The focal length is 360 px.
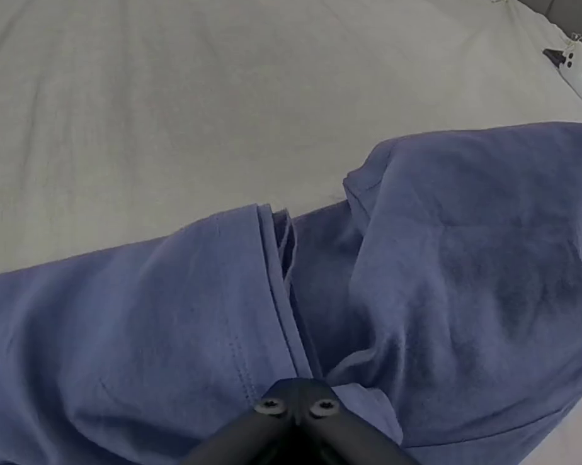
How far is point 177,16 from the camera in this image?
317mm

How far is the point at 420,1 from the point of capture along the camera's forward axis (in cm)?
45.5

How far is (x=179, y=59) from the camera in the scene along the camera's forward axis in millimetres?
264

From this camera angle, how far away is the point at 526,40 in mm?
444

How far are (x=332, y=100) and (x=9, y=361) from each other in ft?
0.840

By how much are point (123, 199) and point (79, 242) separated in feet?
0.109

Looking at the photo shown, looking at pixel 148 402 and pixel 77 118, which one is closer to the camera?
pixel 148 402

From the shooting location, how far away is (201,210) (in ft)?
0.599

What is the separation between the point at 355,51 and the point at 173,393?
0.323 metres

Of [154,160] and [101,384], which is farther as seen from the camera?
[154,160]

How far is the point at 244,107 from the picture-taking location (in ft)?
0.775

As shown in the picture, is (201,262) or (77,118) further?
(77,118)

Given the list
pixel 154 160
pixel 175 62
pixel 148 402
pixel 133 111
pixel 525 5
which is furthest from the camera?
pixel 525 5

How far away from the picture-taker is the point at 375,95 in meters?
0.270

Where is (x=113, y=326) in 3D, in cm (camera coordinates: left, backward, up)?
(6.4, -11.6, -3.4)

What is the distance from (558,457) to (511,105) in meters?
0.322

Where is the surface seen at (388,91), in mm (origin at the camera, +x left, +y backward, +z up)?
(-81, -278, 119)

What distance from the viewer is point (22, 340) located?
111 millimetres

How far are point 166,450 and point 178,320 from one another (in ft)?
0.164

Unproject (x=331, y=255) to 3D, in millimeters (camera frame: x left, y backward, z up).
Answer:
(-19, -163, -11)

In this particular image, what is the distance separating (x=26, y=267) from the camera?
146 mm

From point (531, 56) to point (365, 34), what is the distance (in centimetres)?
28.9

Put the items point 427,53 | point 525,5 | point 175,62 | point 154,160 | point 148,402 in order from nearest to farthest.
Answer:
1. point 148,402
2. point 154,160
3. point 175,62
4. point 427,53
5. point 525,5
